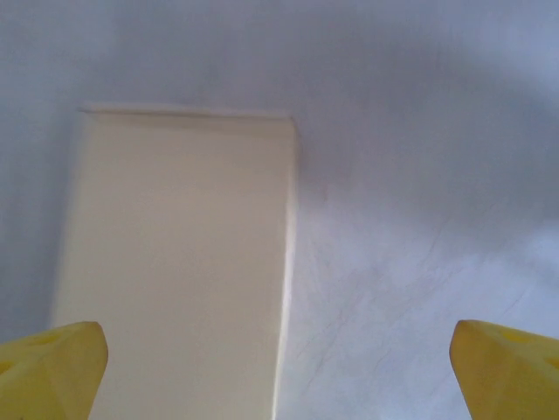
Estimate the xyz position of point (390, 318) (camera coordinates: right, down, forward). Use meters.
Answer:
(0.080, 0.074, 0.235)

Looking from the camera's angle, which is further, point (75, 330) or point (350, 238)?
point (350, 238)

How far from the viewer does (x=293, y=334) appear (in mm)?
238

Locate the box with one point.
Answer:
[175, 262]

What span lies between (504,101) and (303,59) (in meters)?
0.15

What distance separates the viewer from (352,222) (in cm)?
24.7

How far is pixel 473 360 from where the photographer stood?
0.08m

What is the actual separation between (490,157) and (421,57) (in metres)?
0.09

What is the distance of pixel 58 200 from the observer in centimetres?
26.6

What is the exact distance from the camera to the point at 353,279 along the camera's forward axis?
241mm

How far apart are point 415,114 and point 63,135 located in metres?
0.28

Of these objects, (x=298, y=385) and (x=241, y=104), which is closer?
(x=298, y=385)

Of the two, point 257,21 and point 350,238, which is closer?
point 350,238

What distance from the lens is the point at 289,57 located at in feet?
0.89

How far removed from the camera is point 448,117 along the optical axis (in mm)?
254

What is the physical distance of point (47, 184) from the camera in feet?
0.88

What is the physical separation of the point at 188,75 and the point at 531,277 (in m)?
0.29

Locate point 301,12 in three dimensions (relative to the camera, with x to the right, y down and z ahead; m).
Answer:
(0.022, -0.161, 0.276)
